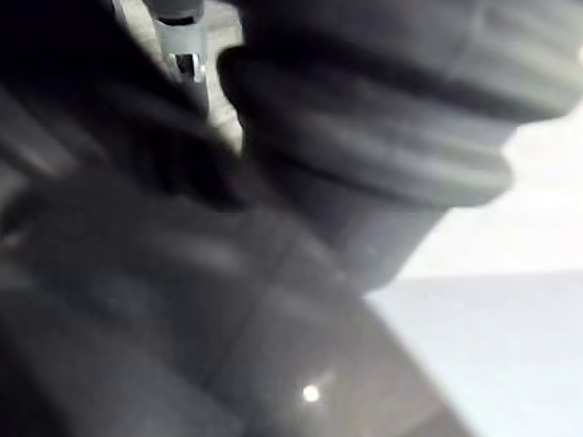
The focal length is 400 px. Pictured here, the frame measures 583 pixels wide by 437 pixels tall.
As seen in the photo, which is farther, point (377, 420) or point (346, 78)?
point (377, 420)

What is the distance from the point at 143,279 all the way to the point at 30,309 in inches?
0.89

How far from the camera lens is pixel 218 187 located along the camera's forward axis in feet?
0.259

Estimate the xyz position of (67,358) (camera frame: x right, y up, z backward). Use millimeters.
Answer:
(-42, -26, -74)

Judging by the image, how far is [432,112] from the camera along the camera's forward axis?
0.262 ft

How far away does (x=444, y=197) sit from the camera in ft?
0.267

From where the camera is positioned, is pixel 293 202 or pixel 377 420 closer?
pixel 293 202

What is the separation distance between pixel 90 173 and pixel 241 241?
30 millimetres

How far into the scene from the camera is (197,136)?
3.23 inches

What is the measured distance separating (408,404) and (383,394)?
4.0cm

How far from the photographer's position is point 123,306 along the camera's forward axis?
0.070m

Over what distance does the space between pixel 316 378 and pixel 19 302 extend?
0.061 meters

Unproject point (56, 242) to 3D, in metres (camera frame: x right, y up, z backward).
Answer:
(-0.039, -0.004, -0.065)

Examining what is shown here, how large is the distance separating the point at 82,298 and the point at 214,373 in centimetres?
3.1

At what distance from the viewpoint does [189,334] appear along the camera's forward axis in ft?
0.273

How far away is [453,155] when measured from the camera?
0.261 ft

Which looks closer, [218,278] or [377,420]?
[218,278]

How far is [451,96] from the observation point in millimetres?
86

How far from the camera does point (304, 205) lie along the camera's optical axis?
3.23 inches

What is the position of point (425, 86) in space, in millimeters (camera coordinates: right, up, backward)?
(28, 28, -85)

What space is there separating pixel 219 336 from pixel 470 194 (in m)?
0.061
